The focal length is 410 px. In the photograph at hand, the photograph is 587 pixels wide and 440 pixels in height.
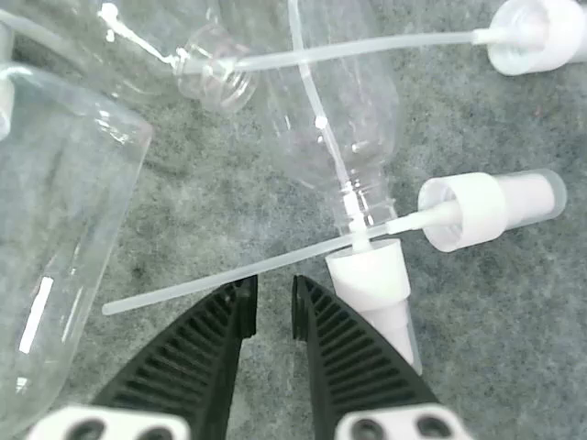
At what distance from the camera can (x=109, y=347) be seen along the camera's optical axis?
0.14 meters

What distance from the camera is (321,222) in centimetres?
15.0

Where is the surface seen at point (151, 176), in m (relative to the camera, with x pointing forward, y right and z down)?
(0.149, -0.054, -0.016)

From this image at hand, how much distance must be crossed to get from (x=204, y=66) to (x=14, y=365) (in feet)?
0.40

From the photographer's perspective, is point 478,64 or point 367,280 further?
point 478,64

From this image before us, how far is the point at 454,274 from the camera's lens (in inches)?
5.92

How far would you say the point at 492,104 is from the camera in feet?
0.53

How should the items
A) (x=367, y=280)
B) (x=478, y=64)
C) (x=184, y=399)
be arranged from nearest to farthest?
(x=184, y=399) < (x=367, y=280) < (x=478, y=64)

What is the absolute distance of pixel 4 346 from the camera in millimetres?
138

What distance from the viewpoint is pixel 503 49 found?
0.512 feet

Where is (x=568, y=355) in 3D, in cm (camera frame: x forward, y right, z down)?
(14.9, 9.6, 4.8)

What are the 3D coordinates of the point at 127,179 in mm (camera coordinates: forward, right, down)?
(149, -63, -15)

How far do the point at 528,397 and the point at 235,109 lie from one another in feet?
0.48

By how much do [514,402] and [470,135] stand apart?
9.8 centimetres

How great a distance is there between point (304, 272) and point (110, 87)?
9.9 centimetres

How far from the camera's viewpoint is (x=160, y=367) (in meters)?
0.09

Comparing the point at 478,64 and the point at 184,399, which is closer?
the point at 184,399

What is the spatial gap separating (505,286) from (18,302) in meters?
0.17

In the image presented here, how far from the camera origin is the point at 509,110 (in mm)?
161

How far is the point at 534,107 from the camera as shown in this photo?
16.1cm

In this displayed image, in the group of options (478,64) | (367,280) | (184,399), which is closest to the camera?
(184,399)

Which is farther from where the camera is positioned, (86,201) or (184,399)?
(86,201)

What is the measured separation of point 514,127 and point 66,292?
0.17 metres
